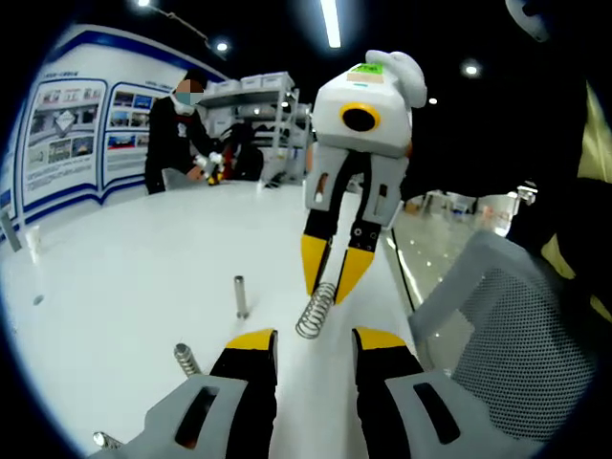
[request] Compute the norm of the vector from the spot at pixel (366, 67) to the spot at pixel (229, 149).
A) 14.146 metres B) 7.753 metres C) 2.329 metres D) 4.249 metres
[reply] C) 2.329 metres
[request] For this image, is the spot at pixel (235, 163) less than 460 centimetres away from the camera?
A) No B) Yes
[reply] B) Yes
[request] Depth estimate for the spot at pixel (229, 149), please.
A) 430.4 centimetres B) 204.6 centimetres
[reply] B) 204.6 centimetres
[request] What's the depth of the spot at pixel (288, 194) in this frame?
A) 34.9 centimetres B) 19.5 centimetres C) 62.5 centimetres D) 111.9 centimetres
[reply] D) 111.9 centimetres
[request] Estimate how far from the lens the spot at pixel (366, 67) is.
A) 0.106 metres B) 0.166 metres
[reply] A) 0.106 metres
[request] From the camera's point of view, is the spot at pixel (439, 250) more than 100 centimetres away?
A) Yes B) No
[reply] A) Yes
